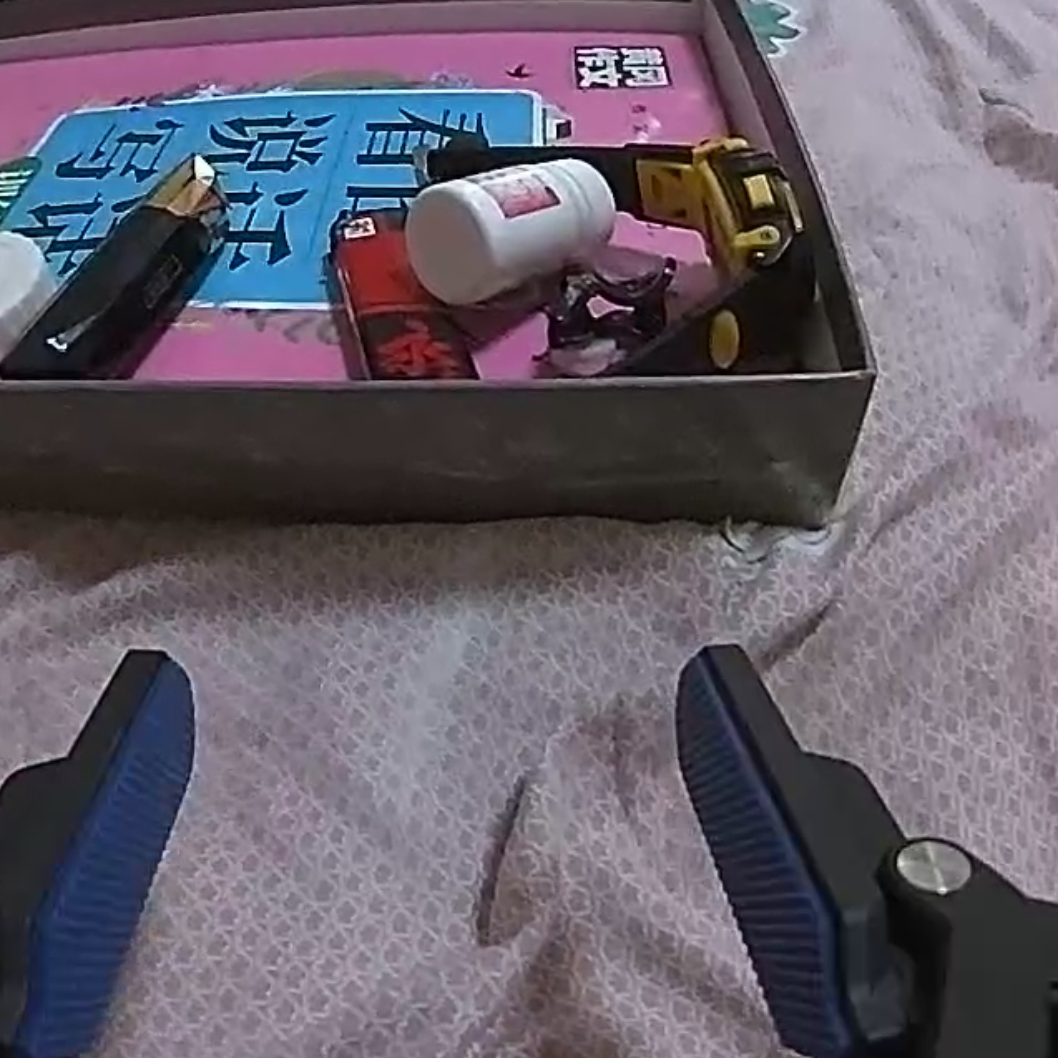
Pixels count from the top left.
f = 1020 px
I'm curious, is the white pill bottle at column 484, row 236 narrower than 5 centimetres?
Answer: Yes.
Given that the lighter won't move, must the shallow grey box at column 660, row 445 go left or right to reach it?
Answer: Left.
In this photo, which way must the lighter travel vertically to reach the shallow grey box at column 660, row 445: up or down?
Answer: Down.
